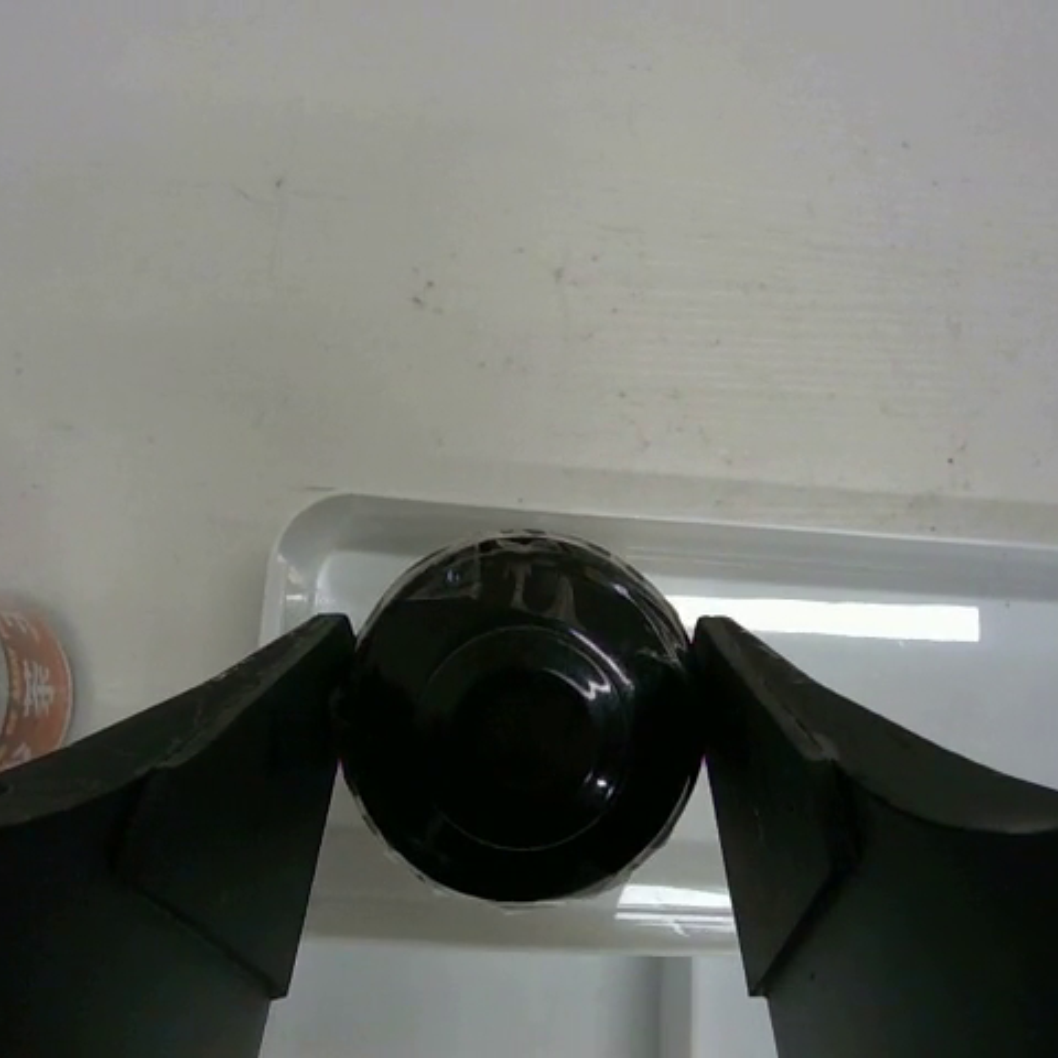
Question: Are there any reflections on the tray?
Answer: Yes, bright white glare patches

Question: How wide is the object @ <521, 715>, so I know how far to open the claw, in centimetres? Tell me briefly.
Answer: Around 5.4 centimetres, I'd say.

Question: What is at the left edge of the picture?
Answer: A round orange object with white markings, partly cut off

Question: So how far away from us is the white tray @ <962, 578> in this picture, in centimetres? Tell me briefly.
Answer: I'd estimate 24.7 centimetres.

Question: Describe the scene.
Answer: A dark gripper holds a round, glossy black object between its two jaws, above a shiny white tray. The tray rests on a pale, slightly marked surface. Part of a round orange object with white markings shows at the left edge.

